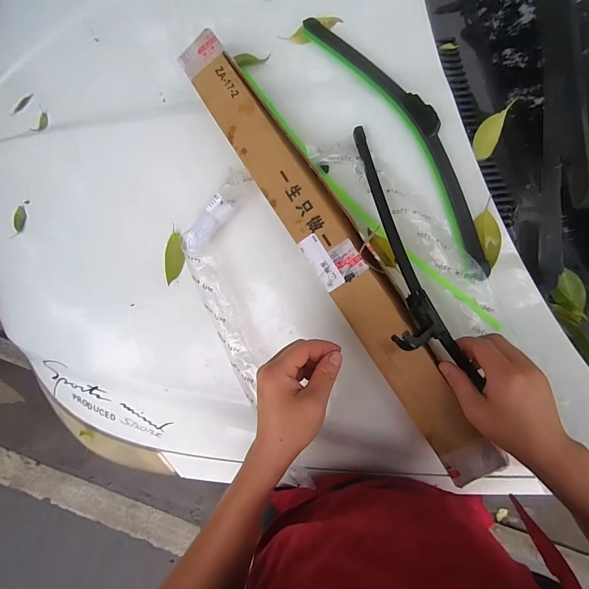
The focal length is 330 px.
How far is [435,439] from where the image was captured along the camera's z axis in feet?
1.25

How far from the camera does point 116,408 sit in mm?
614

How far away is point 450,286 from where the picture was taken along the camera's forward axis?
0.40 metres

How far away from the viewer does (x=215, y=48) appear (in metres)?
0.46

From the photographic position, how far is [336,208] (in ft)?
1.37

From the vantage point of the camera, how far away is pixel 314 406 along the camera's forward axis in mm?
294

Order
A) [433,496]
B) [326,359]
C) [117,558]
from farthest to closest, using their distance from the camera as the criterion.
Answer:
[117,558] > [433,496] > [326,359]

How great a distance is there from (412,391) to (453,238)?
0.20 metres

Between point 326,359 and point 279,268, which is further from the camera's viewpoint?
point 279,268

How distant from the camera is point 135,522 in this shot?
1.47m

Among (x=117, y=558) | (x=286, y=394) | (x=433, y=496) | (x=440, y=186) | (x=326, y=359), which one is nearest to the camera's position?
(x=286, y=394)

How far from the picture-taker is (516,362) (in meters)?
0.33

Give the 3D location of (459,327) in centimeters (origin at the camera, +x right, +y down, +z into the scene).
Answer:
(21.5, 4.3, 42.5)

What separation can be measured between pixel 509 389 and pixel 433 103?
14.40 inches

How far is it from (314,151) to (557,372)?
1.414 feet

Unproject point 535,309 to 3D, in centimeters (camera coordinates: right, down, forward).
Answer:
(30.7, 2.0, 41.4)

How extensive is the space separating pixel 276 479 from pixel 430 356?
0.719 feet

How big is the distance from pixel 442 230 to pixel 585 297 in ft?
0.69

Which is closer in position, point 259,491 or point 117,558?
point 259,491

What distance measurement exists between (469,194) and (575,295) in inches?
7.70

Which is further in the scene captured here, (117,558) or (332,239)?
(117,558)

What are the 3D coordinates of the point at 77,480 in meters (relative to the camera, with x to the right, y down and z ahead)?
(-1.020, 0.877, 1.531)

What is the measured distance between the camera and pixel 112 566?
1.54 m
